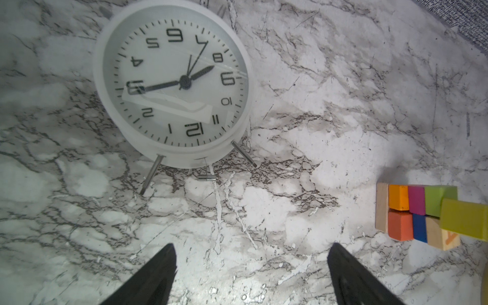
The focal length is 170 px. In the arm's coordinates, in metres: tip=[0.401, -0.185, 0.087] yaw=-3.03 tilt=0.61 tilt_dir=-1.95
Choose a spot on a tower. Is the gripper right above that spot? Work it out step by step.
Tower: pixel (414, 213)
Going straight down, the gripper lands at: (224, 216)
Offset right in the picture ≈ 0.225 m
Offset up in the picture ≈ -0.009 m
Picture right, in the arm's axes = (cos(yaw), sin(yaw)) = (cos(-3.03), sin(-3.03)) = (-0.994, -0.111)
Picture up, in the arm's axes = (-sin(yaw), cos(yaw)) = (0.111, -0.994)
Move = offset right × picture right + offset up × picture up = 0.225 × (-0.994, -0.111) + (-0.009) × (0.111, -0.994) = (-0.225, -0.016) m
Goal = tip + move = (0.401, -0.185) + (-0.225, -0.016) = (0.176, -0.201) m
Distance to move = √((-0.225)² + (-0.016)²) = 0.226 m
Lined up (within 0.02 m)? 0.226 ≥ 0.02, so no
